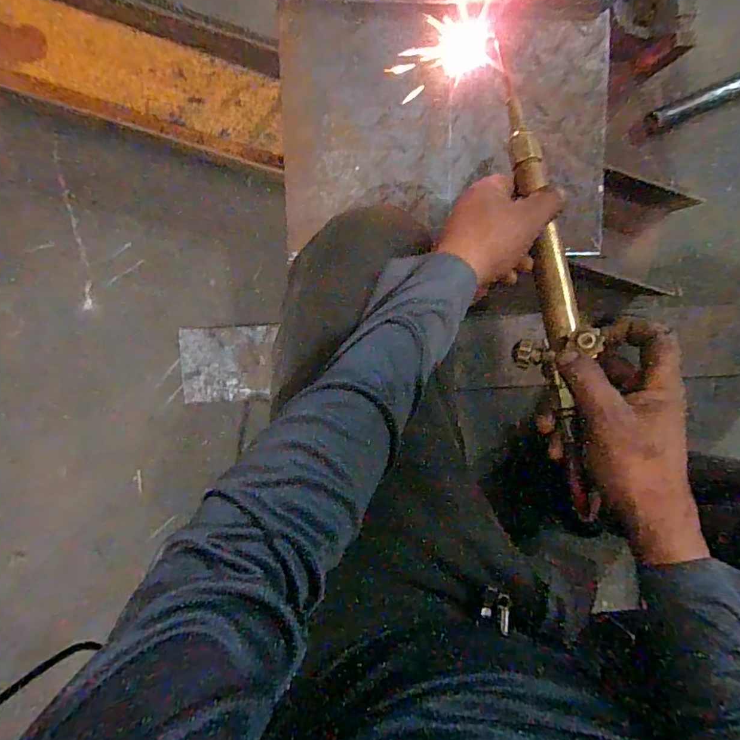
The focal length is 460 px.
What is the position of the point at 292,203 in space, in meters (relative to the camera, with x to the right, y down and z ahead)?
(-0.083, -0.185, 0.496)

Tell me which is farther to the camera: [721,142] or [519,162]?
[721,142]

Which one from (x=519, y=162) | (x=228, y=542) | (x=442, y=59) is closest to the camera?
(x=228, y=542)

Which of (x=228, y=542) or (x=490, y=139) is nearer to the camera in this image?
(x=228, y=542)

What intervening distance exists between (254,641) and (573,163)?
551 mm

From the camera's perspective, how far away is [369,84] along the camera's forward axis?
475mm

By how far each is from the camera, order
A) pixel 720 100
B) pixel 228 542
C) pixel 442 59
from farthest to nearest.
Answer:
pixel 720 100 → pixel 442 59 → pixel 228 542

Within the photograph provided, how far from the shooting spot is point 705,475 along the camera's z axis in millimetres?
440

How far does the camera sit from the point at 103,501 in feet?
2.152

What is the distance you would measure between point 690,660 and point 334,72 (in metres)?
0.576

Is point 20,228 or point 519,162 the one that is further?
point 20,228

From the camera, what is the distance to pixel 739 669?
0.273 metres

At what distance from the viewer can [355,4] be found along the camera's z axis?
453mm

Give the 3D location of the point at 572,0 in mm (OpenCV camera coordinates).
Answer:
(231, -421, 486)

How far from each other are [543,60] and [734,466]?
46.3 centimetres

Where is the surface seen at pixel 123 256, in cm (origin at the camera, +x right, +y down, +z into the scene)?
(-31.5, -14.9, 59.6)

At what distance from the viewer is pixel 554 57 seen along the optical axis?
48.8 cm

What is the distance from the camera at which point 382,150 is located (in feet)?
1.615

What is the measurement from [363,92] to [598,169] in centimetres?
28.7

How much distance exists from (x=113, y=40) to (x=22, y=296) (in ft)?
1.080

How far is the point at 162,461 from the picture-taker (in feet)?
2.125

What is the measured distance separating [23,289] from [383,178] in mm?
478

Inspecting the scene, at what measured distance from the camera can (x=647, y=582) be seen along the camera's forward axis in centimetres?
31.4
